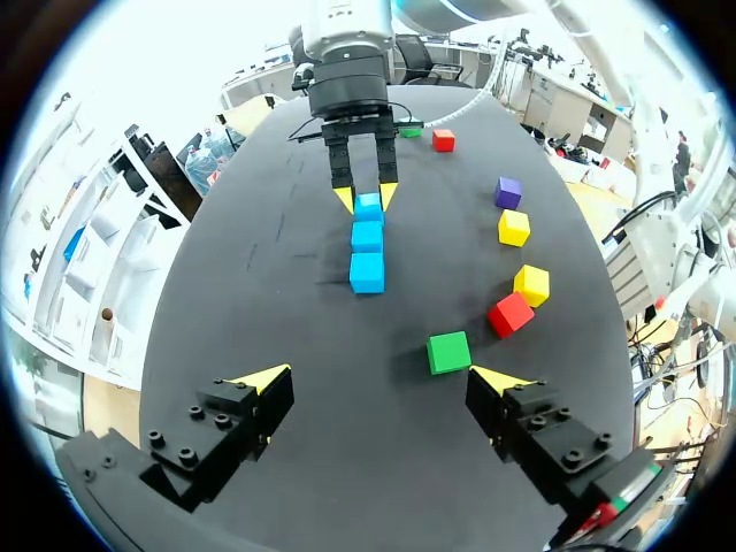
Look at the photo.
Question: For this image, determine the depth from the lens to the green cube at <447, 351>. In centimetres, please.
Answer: roughly 18.5 centimetres

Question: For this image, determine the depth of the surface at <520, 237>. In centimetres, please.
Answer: roughly 24.5 centimetres

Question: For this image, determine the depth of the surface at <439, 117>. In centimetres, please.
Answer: roughly 42.8 centimetres

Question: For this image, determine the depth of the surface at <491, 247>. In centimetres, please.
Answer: roughly 26.2 centimetres

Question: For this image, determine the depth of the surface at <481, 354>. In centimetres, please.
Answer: roughly 20.8 centimetres

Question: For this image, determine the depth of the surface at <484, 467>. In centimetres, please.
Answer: roughly 15.5 centimetres

